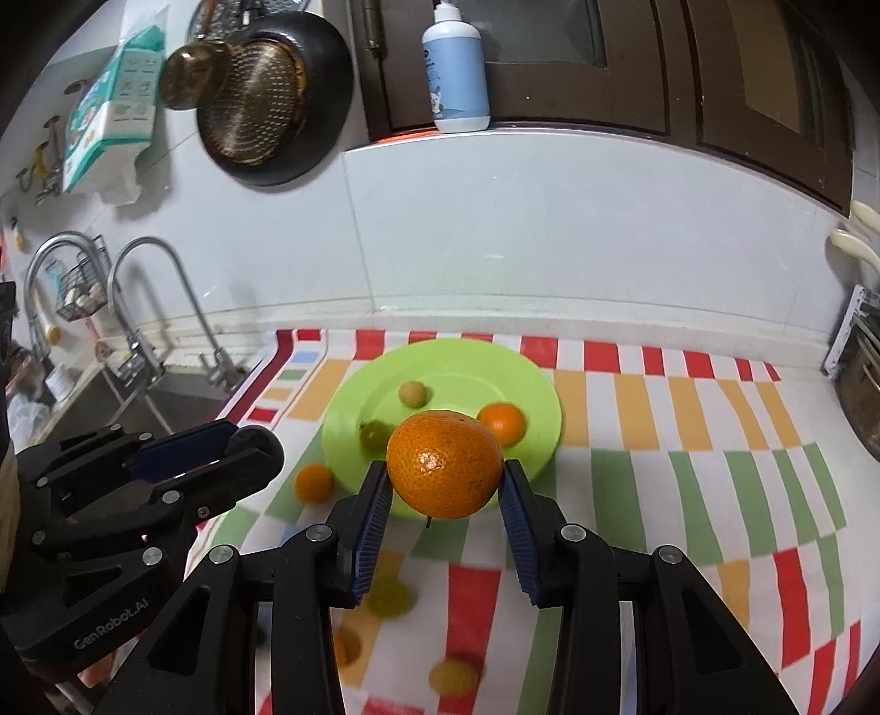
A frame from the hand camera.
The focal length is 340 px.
- Given that the large orange @ (x=444, y=460) won't move, must the striped cloth @ (x=680, y=447) go left or right to reach it?
- Left.
- Would the large orange @ (x=444, y=460) be narrow enough for fingers opened to 0.8 inches? Write 1 for yes and 0 for no.
- 0
- Which way along the image's horizontal axis does the green plate @ (x=466, y=375) need to go to meet the striped cloth @ (x=680, y=447)? Reply with left or right.
- Right.
- compared to the striped cloth @ (x=680, y=447), is the large orange @ (x=444, y=460) farther from or closer to the camera?
- Closer.
- The striped cloth @ (x=680, y=447): which way does the green fruit @ (x=374, y=433) have to move to get there, right or left?
- Right.
- With the camera as the reference point, is the large orange @ (x=444, y=460) farther or closer than the green fruit @ (x=374, y=433)?
- Closer.
- Toward the green plate @ (x=466, y=375): does the large orange @ (x=444, y=460) go closer to the camera or farther from the camera?
- Farther.
